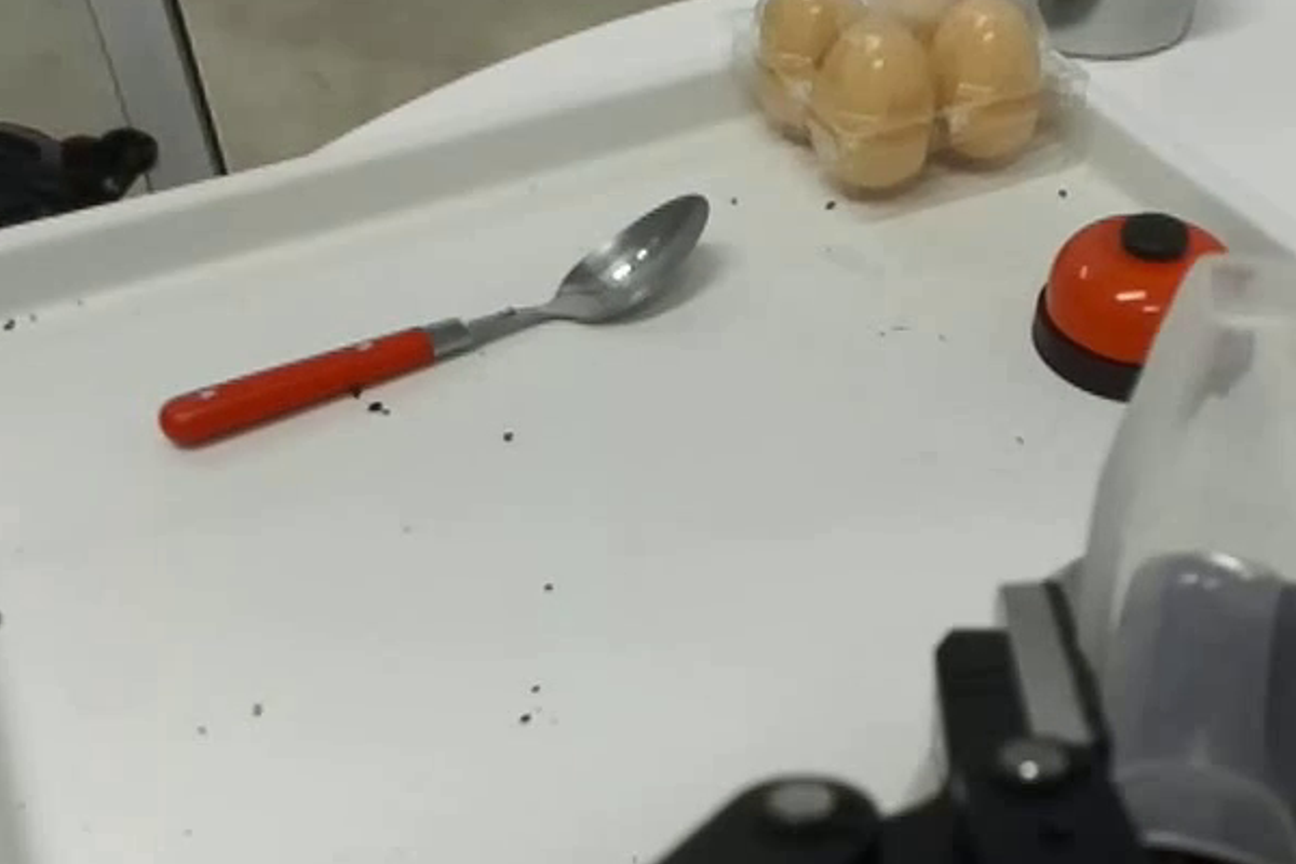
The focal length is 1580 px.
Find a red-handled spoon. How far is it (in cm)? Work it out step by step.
Location: (618, 277)
Opposite edges: (177, 445), (697, 240)
Apparent size = √((697 - 177)² + (445 - 240)²) = 559 px
Real size ≈ 18.1 cm
Depth = focal length × real size / apparent size = 1580 × 18.1 / 559 = 51.2 cm
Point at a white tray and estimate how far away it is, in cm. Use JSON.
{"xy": [409, 649], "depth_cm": 44.3}
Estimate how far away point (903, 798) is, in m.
0.400
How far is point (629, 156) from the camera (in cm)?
62.9
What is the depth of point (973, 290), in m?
0.565
